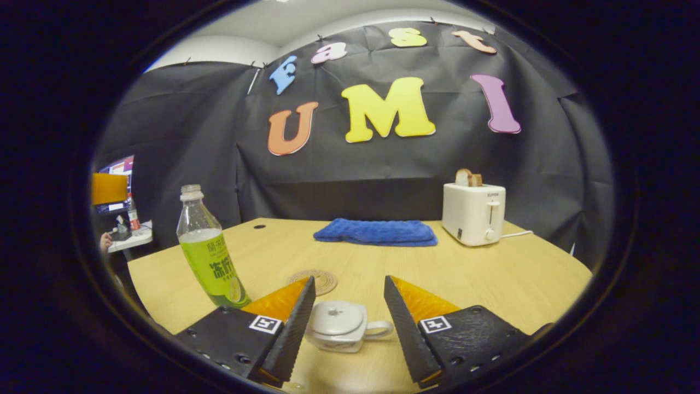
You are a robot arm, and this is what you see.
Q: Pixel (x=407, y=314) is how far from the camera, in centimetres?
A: About 7.8 centimetres from the camera.
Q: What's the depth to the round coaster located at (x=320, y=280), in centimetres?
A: That's 27.8 centimetres.
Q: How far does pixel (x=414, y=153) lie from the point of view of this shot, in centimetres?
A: Roughly 56.8 centimetres from the viewpoint.
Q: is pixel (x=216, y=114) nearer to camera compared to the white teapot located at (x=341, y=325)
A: No.
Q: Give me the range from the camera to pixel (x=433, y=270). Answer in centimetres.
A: Around 28.6 centimetres.
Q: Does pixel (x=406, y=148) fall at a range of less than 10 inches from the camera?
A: No.
